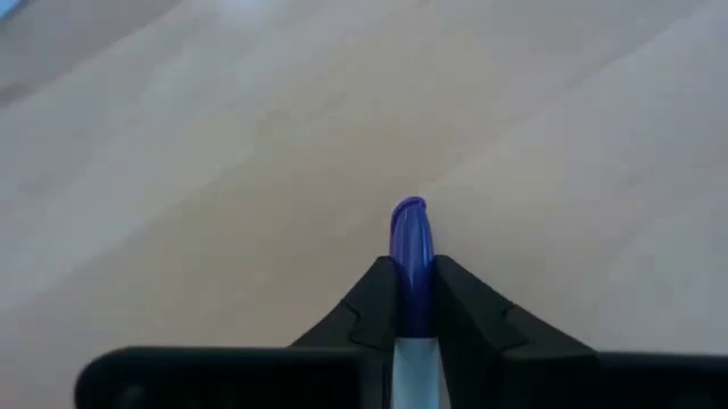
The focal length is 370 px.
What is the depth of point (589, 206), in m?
0.109
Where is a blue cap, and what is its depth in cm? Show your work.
Location: (411, 234)
Opposite edges: (411, 198), (411, 336)
Size in the image = 336 - 198 = 138 px
Real size ≈ 4.1 cm
Depth = focal length * real size / size in the image = 370 * 4.1 / 138 = 11.0 cm
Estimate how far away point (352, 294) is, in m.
0.078
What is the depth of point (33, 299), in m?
0.131
